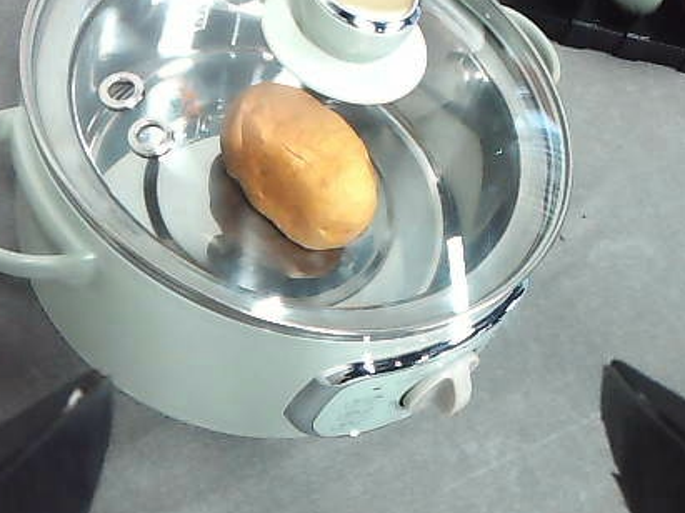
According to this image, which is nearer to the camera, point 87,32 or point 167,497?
point 87,32

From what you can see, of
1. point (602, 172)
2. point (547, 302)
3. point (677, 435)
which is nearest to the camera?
point (677, 435)

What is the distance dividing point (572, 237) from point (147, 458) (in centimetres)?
31.3

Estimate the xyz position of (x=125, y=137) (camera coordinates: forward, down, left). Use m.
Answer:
(0.384, -0.061, 0.110)

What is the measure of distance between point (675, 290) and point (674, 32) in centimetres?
25.4

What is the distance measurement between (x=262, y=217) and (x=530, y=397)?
19.0 cm

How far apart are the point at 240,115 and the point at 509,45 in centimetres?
14.4

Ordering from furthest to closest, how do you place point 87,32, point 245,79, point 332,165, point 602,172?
point 602,172
point 245,79
point 332,165
point 87,32

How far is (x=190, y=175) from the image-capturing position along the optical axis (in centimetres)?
41.1

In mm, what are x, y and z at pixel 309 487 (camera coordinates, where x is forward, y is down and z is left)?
(387, 114, 16)

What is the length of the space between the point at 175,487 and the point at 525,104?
0.252 metres

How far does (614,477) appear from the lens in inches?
17.32

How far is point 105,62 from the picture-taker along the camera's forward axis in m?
0.348

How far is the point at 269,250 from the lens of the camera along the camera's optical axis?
1.338ft

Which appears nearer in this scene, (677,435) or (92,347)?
(677,435)

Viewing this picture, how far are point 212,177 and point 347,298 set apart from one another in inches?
3.94

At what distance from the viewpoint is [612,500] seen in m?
0.433

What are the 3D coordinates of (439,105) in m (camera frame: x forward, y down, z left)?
(0.426, -0.086, -0.055)

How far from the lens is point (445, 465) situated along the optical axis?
1.357 feet

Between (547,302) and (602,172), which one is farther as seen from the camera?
(602,172)

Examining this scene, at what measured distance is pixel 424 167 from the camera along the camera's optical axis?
1.473 feet

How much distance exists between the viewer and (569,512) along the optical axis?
42.2 centimetres

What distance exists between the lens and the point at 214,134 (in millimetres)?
426
